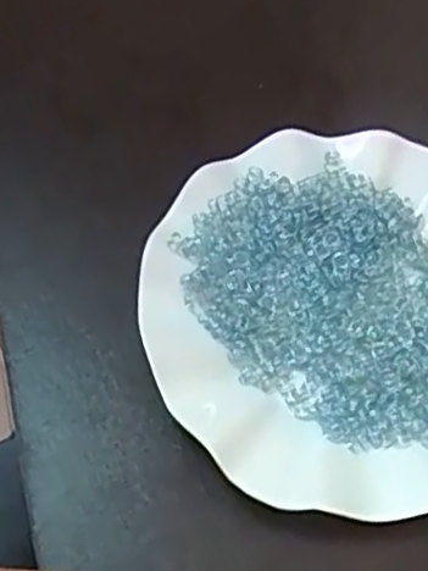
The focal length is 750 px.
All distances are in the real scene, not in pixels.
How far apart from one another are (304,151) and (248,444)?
149mm

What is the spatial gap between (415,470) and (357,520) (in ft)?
0.115

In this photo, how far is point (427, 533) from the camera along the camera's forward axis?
300 millimetres

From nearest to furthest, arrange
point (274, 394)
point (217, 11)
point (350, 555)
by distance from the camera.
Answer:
point (350, 555), point (274, 394), point (217, 11)

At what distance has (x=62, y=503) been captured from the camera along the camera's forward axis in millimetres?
303

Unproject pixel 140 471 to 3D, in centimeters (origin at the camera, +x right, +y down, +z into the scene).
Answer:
(-3.0, 7.7, 30.6)

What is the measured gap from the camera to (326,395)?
0.327 metres

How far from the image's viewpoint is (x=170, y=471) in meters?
0.306

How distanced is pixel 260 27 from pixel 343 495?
27.8 centimetres

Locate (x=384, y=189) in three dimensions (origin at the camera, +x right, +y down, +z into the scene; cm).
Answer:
(8.3, -4.6, 37.2)

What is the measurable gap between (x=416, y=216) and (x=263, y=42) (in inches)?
5.89

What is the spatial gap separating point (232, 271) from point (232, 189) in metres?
0.041

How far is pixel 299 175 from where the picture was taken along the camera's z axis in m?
0.367

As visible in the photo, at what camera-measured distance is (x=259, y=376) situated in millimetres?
331

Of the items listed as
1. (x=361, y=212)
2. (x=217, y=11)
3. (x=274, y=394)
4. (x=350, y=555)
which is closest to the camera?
(x=350, y=555)

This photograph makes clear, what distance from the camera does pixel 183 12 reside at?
0.430 m

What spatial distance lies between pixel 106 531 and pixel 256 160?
0.186 metres

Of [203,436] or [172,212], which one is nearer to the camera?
[203,436]

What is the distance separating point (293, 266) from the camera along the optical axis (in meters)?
0.350

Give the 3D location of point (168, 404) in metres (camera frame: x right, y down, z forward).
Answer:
(-0.019, 0.049, 0.306)

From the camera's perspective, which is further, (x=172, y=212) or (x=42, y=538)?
(x=172, y=212)

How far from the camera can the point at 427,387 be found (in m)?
0.329

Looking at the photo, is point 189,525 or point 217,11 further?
point 217,11
